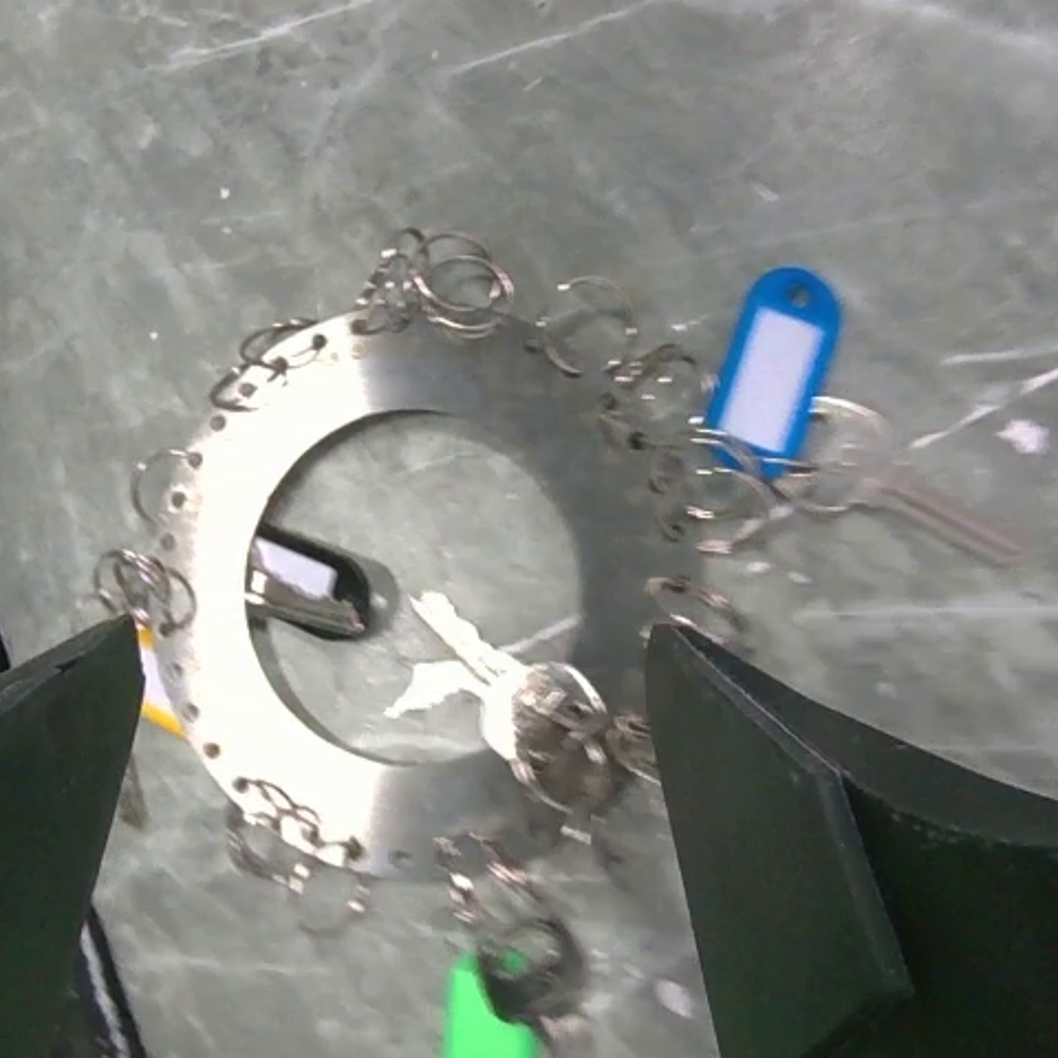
Could you work out how the bare key at (865, 474) must move to reach the blue-tagged key at (781, 351), in terms of the camera's left/right, up/down and forward/back? (in metres) 0.017 m left / 0.028 m up / 0.003 m forward.
Does the blue-tagged key at (781, 351) come in wider than 0.009 m? Yes.
